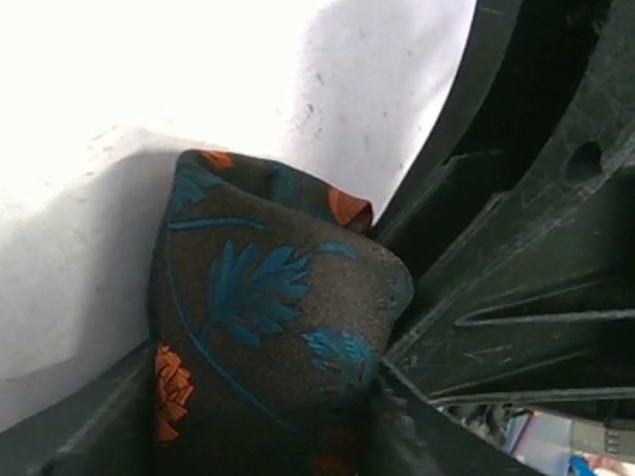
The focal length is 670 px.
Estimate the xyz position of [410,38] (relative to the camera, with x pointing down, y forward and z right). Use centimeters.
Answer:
(-7.3, 25.3, 3.4)

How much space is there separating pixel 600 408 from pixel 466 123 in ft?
0.89

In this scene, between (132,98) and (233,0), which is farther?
(233,0)

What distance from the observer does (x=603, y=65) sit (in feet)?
0.47

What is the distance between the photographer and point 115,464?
0.10 meters

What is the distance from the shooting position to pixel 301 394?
0.11 meters

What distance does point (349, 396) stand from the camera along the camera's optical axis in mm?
115

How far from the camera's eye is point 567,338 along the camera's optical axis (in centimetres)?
17.0

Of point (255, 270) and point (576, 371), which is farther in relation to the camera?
point (576, 371)

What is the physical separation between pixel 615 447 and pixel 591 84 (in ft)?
0.95

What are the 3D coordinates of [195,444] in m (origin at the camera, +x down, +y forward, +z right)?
(0.036, 0.113, -0.021)

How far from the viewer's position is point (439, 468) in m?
0.08

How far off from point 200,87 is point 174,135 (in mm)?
14

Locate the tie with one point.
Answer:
(251, 427)

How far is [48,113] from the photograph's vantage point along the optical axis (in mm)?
118

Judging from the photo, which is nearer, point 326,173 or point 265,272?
point 265,272

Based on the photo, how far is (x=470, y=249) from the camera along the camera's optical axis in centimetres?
15.4

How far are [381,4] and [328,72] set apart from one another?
42 mm
